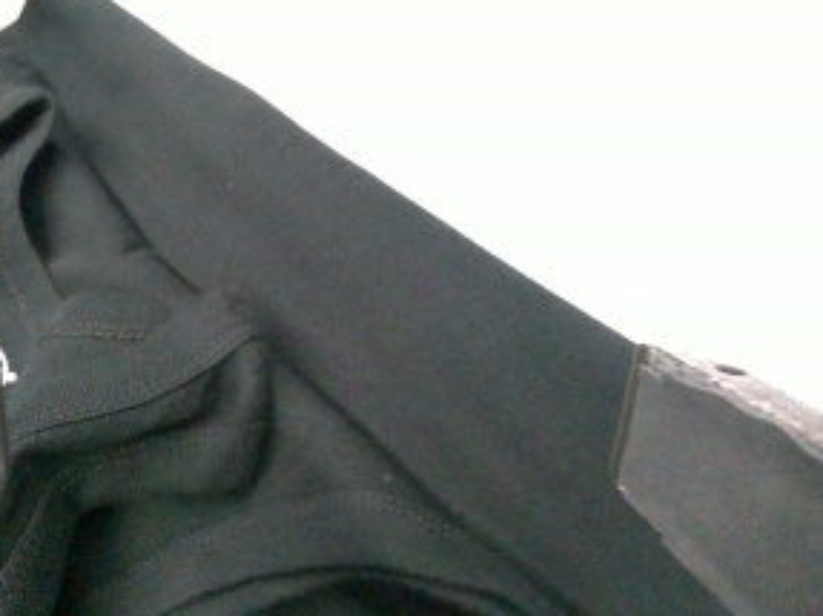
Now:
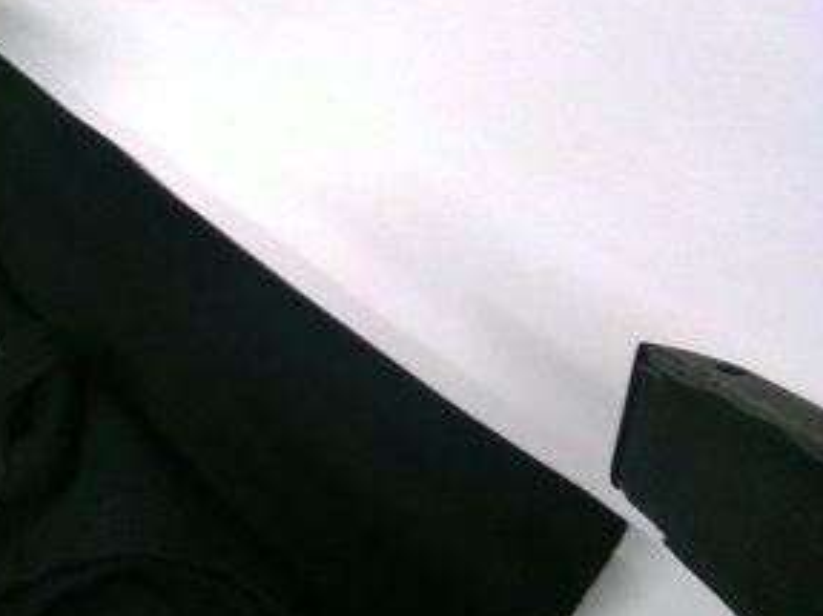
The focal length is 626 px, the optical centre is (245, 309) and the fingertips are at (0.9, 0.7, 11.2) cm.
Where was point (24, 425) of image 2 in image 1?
[209, 407]
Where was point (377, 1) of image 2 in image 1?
out of view
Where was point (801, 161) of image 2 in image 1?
out of view
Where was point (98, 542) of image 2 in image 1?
[306, 545]
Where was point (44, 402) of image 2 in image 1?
[232, 381]
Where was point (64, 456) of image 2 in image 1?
[257, 445]
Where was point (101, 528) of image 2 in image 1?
[307, 528]
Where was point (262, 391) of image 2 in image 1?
[477, 374]
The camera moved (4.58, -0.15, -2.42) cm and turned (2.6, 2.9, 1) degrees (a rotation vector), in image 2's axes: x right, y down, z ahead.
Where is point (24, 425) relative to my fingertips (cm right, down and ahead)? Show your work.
In image 1: (209, 407)
Lens distortion: small
Corrected for the turn = (209, 407) rotated by (-2.6, -2.9, -1) degrees = (179, 438)
Shift in x = 179 − 24 = 155 px
Pixels from centre = 179 − 245 = -66 px
Depth = (focal length × move right − pixels from centre × move ahead) / shift = (626 × 4.58 − (-66) × (-2.42)) / 155 = (2867.08 − 159.72) / 155 = 2707.36 / 155 = 17.5 cm
Right of the camera = (x − centre x) × depth / focal length = (24 − 245) × 17.5 / 626 = -6.2 cm
Down from the camera = (y − centre y) × depth / focal length = (425 − 309) × 17.5 / 626 = 3.2 cm
From the fingertips = (right, down, depth) − fingertips = (-6.2, 3.2, 17.5) − (0.9, 0.7, 11.2) = (-7.1, 2.5, 6.3) cm
Would the fingertips close on that exact spot? no
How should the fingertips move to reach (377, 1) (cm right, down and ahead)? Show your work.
In image 1: out of view, so can't triangulate
Estimated depth ≈ 27.7 cm
Right of the camera ≈ 5.9 cm
Down from the camera ≈ -13.8 cm
From the fingertips = (right, down, depth) − fingertips = (5.9, -13.8, 27.7) − (0.9, 0.7, 11.2) = (5.0, -14.5, 16.5) cm
Would the fingertips close on that exact spot? no
